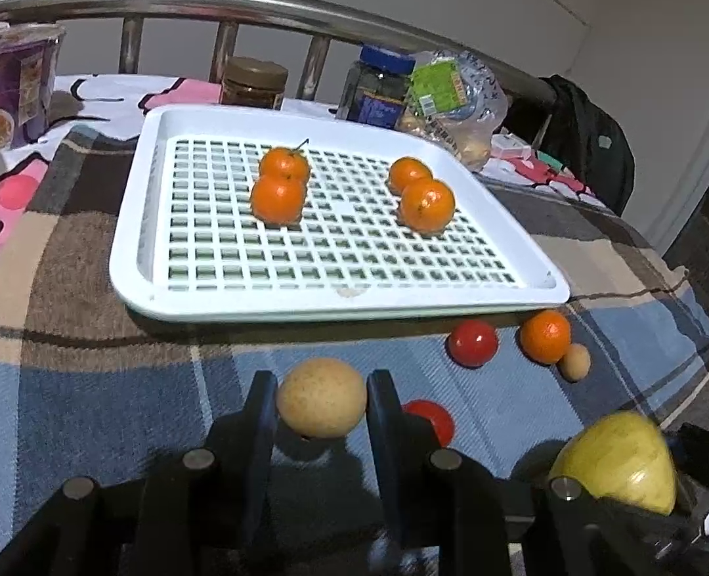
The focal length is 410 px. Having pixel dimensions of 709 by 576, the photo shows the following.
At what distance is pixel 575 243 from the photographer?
46.1 cm

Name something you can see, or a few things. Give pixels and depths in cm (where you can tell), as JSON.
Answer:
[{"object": "white tray", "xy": [222, 286]}, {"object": "plaid blanket", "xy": [77, 391], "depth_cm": 14.7}, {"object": "tan round fruit", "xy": [322, 398], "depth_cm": 10.8}]

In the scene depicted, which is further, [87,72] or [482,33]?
[482,33]

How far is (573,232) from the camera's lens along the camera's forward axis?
1.611 ft

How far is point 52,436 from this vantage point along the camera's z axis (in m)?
0.128

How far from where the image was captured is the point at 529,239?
0.335 meters

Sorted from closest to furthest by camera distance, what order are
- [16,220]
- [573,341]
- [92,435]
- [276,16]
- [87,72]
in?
[92,435] < [16,220] < [573,341] < [276,16] < [87,72]

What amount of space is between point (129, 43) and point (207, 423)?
552 mm

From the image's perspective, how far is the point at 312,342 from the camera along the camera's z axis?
221 millimetres

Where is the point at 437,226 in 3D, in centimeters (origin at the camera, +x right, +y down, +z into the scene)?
(6.6, -4.7, 31.0)

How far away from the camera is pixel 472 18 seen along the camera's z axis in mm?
1518

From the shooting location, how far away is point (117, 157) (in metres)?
0.286

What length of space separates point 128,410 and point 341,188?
250 mm

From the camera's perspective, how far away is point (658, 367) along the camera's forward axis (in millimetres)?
326

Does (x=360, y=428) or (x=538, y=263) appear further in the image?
(x=538, y=263)

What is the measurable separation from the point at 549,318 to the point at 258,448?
0.236 metres

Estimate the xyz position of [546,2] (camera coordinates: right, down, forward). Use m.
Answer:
(1.028, -1.442, 1.516)

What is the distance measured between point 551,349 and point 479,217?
0.540ft
